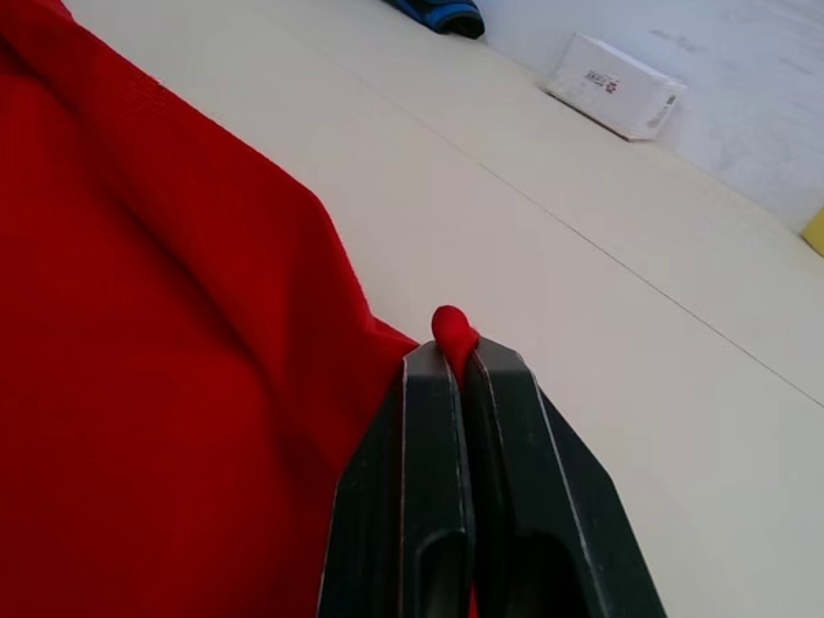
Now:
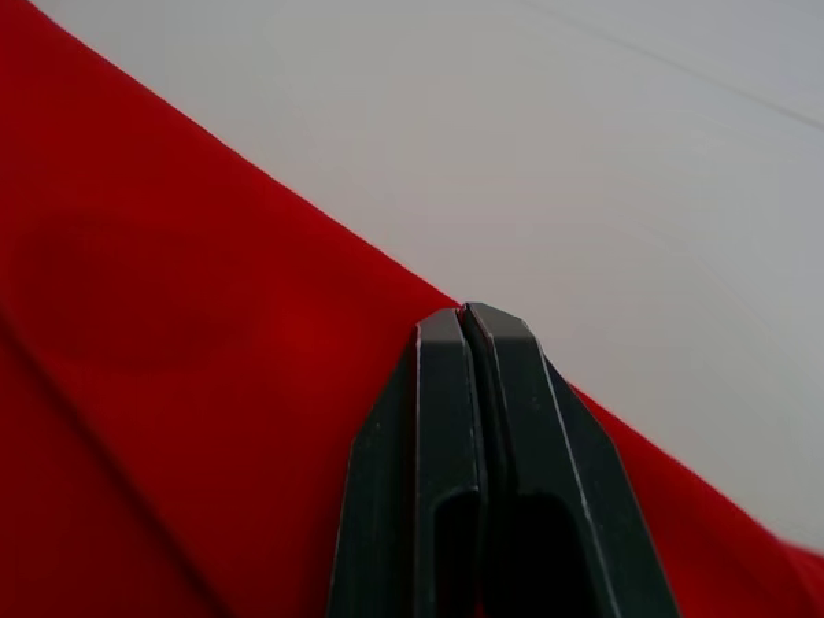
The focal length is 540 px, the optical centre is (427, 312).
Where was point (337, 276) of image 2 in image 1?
[206, 151]
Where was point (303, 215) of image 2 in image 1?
[204, 125]
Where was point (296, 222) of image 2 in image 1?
[198, 126]
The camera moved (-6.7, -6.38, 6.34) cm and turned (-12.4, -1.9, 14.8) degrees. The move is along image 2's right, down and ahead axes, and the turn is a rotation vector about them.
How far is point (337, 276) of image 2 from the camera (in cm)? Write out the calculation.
Same point in image 1: (206, 151)
Lens distortion: small
Corrected for the turn = (206, 151) rotated by (12.4, 1.9, -14.8) degrees = (158, 84)
Disparity in y = 84 - 276 = -192 px
Pixels from centre = 84 - 312 = -228 px
Depth = (focal length · move down - pixels from centre · move ahead) / disparity = (540 · (-6.38) - (-228) · 6.34) / (-192) = (-3445.2 - (-1445.52)) / (-192) = -1999.68 / (-192) = 10.4 cm
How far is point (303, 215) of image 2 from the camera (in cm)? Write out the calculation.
Same point in image 1: (204, 125)
Lens distortion: small
Corrected for the turn = (204, 125) rotated by (12.4, 1.9, -14.8) degrees = (146, 56)
Disparity in y = 56 - 215 = -159 px
Pixels from centre = 56 - 312 = -256 px
Depth = (focal length · move down - pixels from centre · move ahead) / disparity = (540 · (-6.38) - (-256) · 6.34) / (-159) = (-3445.2 - (-1623.04)) / (-159) = -1822.16 / (-159) = 11.5 cm
